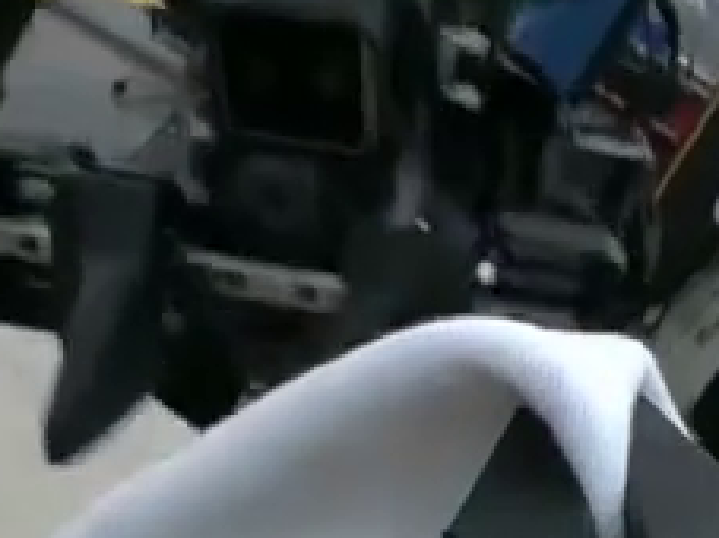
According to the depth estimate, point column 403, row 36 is 26.9 cm from the camera.
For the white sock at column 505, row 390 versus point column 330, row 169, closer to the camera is the white sock at column 505, row 390.
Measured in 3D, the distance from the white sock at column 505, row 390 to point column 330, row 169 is 18.5 cm.
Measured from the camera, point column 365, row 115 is 27.4 cm away.
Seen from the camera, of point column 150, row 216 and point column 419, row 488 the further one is point column 150, row 216.
